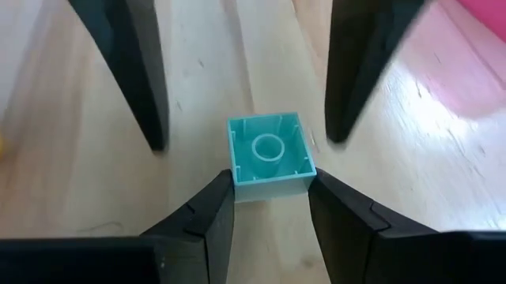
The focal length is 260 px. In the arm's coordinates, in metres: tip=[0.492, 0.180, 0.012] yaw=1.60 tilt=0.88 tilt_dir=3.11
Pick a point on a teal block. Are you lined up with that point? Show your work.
Teal block: at (273, 164)
Going straight down, the gripper lands at: (276, 185)
Offset right in the image ≈ -0.003 m
Offset up in the image ≈ 0.004 m
Image right, in the arm's axes = (cos(yaw), sin(yaw)) = (cos(1.60), sin(1.60)) = (-0.029, 1.000)
Image up, in the arm's axes = (-sin(yaw), cos(yaw)) = (-1.000, -0.029)
Move = offset right × image right + offset up × image up = -0.003 × (-0.029, 1.000) + 0.004 × (-1.000, -0.029) = (-0.004, -0.003) m
New position = tip + move = (0.492, 0.180) + (-0.004, -0.003) = (0.488, 0.177) m
Distance to move = √((-0.004)² + (-0.003)²) = 0.005 m
Lined up (within 0.02 m)? 0.005 < 0.02, so yes
